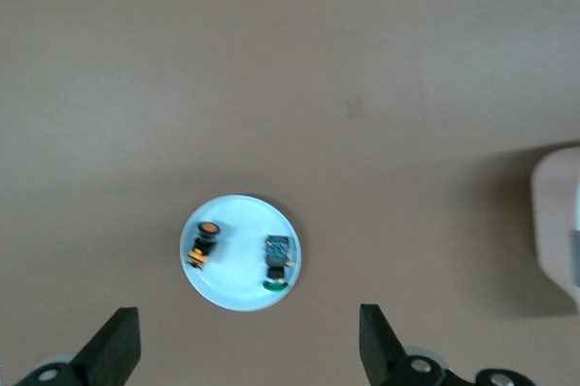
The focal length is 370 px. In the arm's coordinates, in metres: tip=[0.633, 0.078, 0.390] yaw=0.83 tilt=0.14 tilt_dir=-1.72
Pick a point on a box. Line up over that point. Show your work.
Box: at (560, 227)
Going straight down, the gripper lands at: (300, 169)
Error right in the image ≈ 0.311 m
Error up in the image ≈ -0.053 m
Image right, in the arm's axes = (cos(yaw), sin(yaw)) = (cos(0.83), sin(0.83)) = (0.675, 0.738)
Image up, in the arm's axes = (-sin(yaw), cos(yaw)) = (-0.738, 0.675)
Move = error right · image right + error up · image up = 0.311 · (0.675, 0.738) + (-0.053) · (-0.738, 0.675) = (0.249, 0.194) m
New position = tip + move = (0.633, 0.078) + (0.249, 0.194) = (0.882, 0.272) m
Distance to move = √(0.249² + 0.194²) = 0.316 m
Lined up before the move (within 0.02 m)? 0.316 ≥ 0.02, so no
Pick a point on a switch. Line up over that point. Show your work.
Switch: at (202, 243)
Going straight down, the gripper lands at: (300, 169)
Error right in the image ≈ -0.143 m
Error up in the image ≈ -0.105 m
Image right, in the arm's axes = (cos(yaw), sin(yaw)) = (cos(0.83), sin(0.83)) = (0.675, 0.738)
Image up, in the arm's axes = (-sin(yaw), cos(yaw)) = (-0.738, 0.675)
Move = error right · image right + error up · image up = -0.143 · (0.675, 0.738) + (-0.105) · (-0.738, 0.675) = (-0.019, -0.176) m
New position = tip + move = (0.633, 0.078) + (-0.019, -0.176) = (0.614, -0.098) m
Distance to move = √((-0.019)² + (-0.176)²) = 0.177 m
Lined up before the move (within 0.02 m)? 0.177 ≥ 0.02, so no
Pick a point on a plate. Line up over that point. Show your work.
Plate: at (239, 286)
Going straight down, the gripper lands at: (300, 169)
Error right in the image ≈ -0.098 m
Error up in the image ≈ -0.189 m
Image right, in the arm's axes = (cos(yaw), sin(yaw)) = (cos(0.83), sin(0.83)) = (0.675, 0.738)
Image up, in the arm's axes = (-sin(yaw), cos(yaw)) = (-0.738, 0.675)
Move = error right · image right + error up · image up = -0.098 · (0.675, 0.738) + (-0.189) · (-0.738, 0.675) = (0.073, -0.200) m
New position = tip + move = (0.633, 0.078) + (0.073, -0.200) = (0.706, -0.122) m
Distance to move = √(0.073² + (-0.200)²) = 0.213 m
Lined up before the move (within 0.02 m)? 0.213 ≥ 0.02, so no
